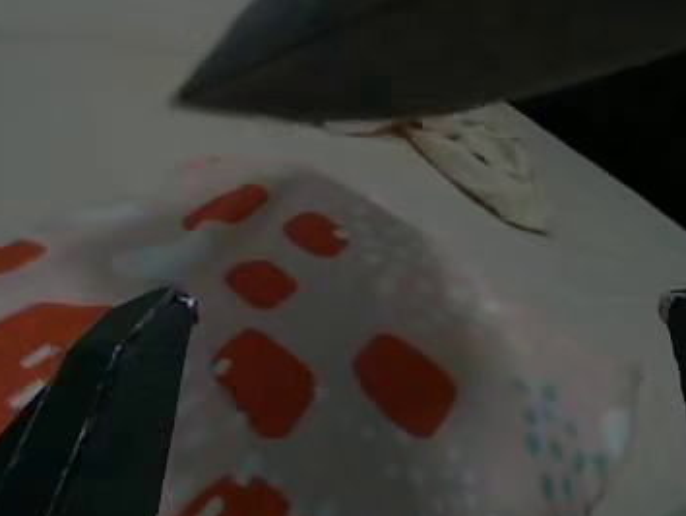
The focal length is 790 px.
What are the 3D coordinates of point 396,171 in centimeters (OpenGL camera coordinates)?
(6.4, 10.3, -94.0)

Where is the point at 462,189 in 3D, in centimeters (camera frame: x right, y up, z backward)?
(14.6, 8.4, -95.7)

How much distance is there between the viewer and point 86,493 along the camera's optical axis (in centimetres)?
7.7

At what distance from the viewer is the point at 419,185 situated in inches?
36.63

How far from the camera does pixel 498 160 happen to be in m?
1.028

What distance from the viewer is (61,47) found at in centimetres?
89.5

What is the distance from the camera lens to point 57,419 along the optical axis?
0.080 m

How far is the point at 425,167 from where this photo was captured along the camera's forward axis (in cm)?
97.7

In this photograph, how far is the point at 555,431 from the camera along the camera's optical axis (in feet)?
1.463

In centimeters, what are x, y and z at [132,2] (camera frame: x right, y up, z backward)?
(-24.1, 29.3, -90.3)

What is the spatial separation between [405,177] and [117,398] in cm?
86.6

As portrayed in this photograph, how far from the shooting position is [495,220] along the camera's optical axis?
0.920 metres

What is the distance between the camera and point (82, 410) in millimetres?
80
